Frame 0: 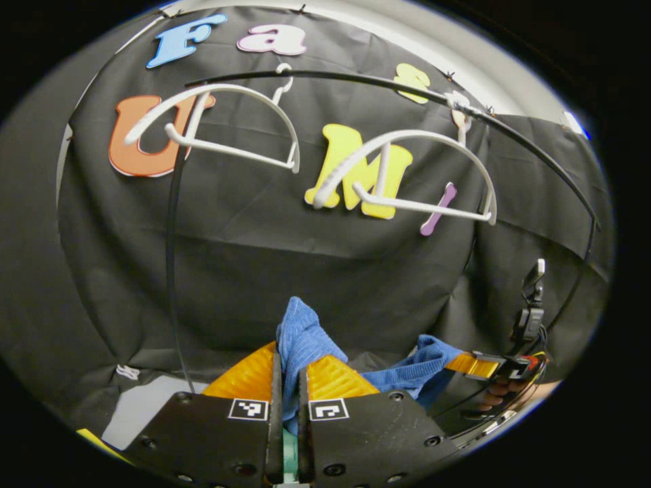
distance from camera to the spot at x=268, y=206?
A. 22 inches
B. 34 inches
A. 22 inches
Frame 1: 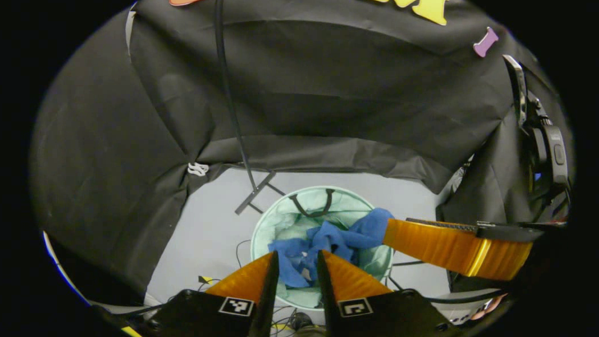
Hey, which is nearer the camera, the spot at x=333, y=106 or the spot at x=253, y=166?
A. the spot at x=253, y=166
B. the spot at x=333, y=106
B. the spot at x=333, y=106
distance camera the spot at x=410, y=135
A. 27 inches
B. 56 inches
A. 27 inches
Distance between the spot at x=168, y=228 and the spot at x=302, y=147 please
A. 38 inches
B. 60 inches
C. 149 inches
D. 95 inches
A. 38 inches
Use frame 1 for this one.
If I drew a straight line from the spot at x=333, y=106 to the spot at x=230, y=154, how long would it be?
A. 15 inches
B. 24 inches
B. 24 inches
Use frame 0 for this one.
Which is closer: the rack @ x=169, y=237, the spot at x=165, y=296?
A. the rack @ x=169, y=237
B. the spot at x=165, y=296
A. the rack @ x=169, y=237
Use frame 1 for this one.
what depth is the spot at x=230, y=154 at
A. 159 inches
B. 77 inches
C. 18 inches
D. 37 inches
D. 37 inches
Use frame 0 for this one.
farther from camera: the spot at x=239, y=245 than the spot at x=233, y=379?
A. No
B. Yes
B. Yes
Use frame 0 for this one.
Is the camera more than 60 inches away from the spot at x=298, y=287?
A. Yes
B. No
B. No
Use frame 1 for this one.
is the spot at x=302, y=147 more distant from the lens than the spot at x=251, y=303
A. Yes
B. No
A. Yes
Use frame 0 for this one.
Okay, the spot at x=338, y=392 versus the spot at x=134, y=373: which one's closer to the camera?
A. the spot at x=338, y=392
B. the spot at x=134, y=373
A. the spot at x=338, y=392
